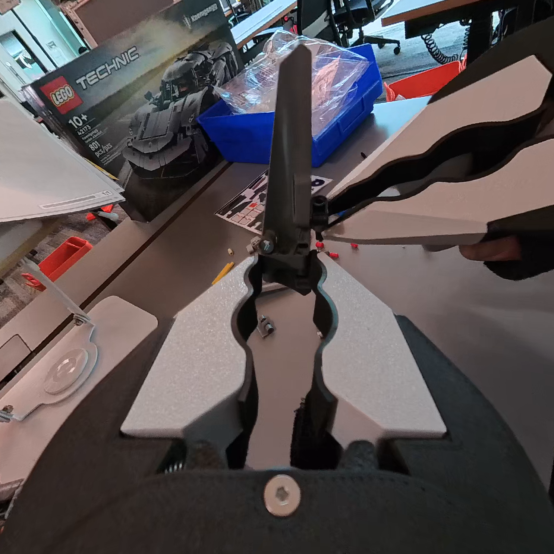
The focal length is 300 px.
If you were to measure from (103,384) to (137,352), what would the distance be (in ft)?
0.036

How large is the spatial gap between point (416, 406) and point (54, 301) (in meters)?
0.657

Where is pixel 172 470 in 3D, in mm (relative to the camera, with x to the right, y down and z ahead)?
(-21, 39, 60)

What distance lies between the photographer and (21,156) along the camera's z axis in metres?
0.351

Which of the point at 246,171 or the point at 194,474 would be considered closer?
the point at 194,474

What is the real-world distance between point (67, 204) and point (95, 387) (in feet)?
1.084

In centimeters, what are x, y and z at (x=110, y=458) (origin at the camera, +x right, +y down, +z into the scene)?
(-3.2, 3.5, 5.8)

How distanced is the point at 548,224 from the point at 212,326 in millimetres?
117

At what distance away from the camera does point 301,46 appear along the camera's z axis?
117 millimetres

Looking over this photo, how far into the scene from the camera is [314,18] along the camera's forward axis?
2084 millimetres

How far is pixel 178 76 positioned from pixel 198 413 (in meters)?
0.681

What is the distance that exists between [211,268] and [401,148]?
0.347 meters

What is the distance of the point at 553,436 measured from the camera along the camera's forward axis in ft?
0.590

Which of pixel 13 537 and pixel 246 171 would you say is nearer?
pixel 13 537

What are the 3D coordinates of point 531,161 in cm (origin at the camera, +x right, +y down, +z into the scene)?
(9.3, -4.1, 10.8)

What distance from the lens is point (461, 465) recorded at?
5.5 centimetres

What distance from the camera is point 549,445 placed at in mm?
177

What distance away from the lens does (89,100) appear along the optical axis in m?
0.508

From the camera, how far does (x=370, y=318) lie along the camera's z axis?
0.092 metres

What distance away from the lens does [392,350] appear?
0.263ft
